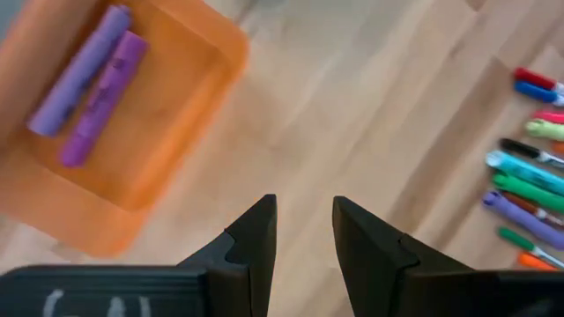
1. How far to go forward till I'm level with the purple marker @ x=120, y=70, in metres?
0.148
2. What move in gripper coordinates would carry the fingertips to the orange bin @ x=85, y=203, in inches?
left: 7.3 / down: 2.6 / forward: 4.9
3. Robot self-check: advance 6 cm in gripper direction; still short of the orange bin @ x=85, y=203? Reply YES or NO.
YES
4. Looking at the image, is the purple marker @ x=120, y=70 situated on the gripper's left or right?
left
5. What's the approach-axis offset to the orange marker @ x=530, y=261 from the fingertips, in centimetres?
17.9
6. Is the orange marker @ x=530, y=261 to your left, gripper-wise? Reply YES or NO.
NO
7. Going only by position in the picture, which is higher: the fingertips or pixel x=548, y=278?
the fingertips
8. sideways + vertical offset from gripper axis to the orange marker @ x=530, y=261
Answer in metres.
right: 0.281 / down: 0.170
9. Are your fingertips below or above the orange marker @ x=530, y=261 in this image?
above
